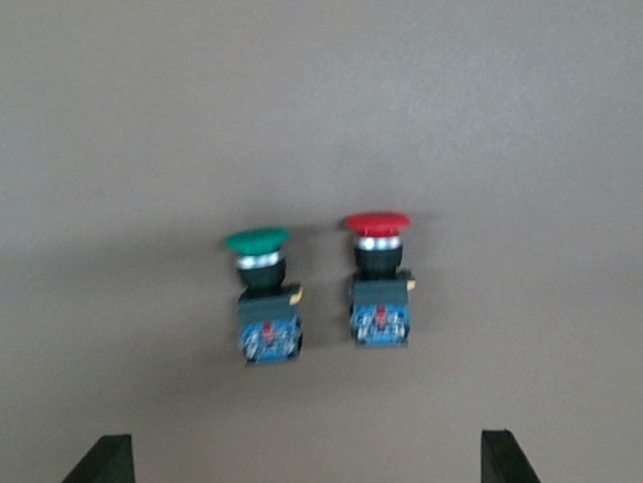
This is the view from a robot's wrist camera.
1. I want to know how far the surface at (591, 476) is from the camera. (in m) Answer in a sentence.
That's 0.388 m.
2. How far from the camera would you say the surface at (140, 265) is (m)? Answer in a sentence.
It's 0.379 m away.
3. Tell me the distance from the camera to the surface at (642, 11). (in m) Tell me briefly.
Approximately 0.346 m.
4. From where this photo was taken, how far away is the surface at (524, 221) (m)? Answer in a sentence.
The depth is 0.366 m.
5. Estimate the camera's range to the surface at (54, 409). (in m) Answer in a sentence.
The surface at (54, 409) sits about 0.394 m away.
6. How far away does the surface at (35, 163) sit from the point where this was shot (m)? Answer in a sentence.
Its depth is about 0.372 m.
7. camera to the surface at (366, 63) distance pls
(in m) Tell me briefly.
Around 0.356 m.
